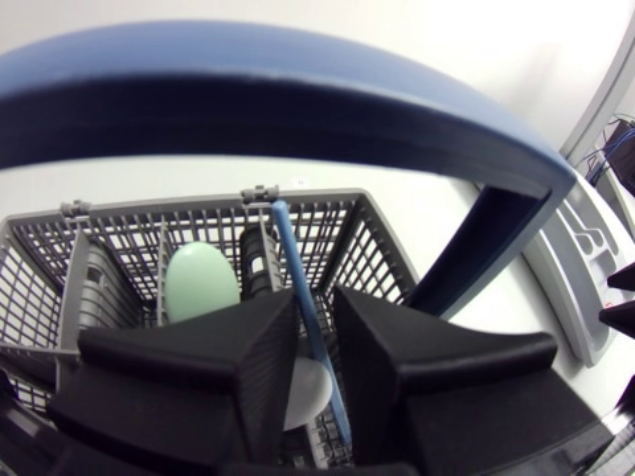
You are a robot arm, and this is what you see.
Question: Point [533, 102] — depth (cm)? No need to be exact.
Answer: 71 centimeters

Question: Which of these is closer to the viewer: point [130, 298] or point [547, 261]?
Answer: point [130, 298]

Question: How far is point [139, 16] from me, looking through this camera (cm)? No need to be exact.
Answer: 31 centimeters

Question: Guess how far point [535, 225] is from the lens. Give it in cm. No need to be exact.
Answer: 6 centimeters

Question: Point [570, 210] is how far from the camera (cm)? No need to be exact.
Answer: 38 centimeters

